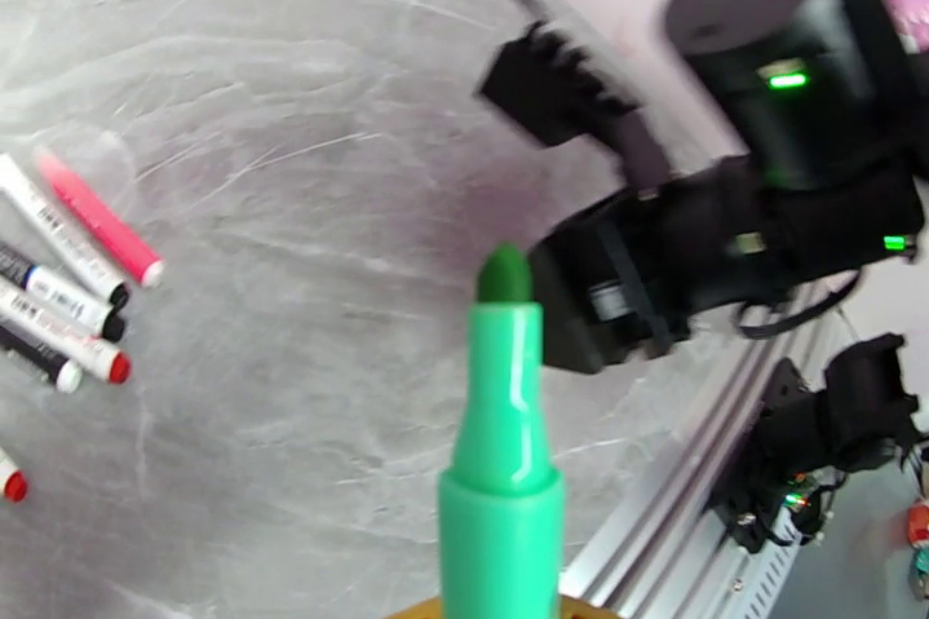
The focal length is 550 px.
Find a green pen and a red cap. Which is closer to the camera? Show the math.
Green pen: pixel (500, 494), depth ≈ 5.4 cm
Red cap: pixel (120, 371), depth ≈ 20.1 cm
Depths: 5.4 < 20.1
Closer to the camera: green pen
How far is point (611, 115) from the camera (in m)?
0.207
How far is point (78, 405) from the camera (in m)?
0.193
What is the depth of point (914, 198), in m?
0.134
